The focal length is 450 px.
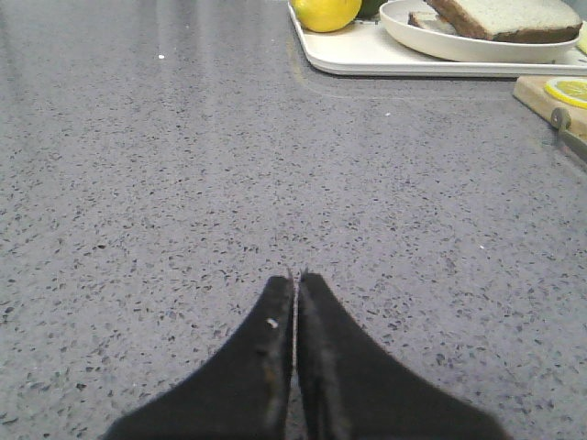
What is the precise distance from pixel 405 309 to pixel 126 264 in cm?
11.5

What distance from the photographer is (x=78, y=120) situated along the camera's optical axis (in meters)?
0.30

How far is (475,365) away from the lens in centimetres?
15.6

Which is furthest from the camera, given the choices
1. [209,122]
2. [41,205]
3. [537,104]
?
[537,104]

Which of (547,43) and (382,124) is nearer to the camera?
(382,124)

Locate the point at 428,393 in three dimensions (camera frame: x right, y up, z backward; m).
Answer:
(0.020, -0.028, -0.066)

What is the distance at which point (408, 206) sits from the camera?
234 millimetres

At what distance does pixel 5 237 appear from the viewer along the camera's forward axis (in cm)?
19.8

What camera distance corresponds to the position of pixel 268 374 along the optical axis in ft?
0.24

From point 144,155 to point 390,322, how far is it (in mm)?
171

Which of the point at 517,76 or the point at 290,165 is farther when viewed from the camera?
the point at 517,76

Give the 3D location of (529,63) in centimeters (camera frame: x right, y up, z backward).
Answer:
(21.1, 12.2, -40.6)

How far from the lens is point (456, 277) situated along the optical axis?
192mm

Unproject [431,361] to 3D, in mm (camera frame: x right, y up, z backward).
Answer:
(48, -56, -157)

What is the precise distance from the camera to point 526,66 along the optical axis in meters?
0.40

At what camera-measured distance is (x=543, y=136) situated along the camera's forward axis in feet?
1.02

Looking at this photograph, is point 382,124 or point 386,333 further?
point 382,124

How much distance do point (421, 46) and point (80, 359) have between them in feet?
1.26

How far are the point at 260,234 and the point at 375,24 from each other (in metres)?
0.42

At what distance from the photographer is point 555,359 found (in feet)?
0.53

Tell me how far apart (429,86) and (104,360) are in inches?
12.94

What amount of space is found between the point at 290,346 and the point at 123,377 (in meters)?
0.07

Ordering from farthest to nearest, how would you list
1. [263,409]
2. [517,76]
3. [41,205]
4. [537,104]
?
[517,76] → [537,104] → [41,205] → [263,409]
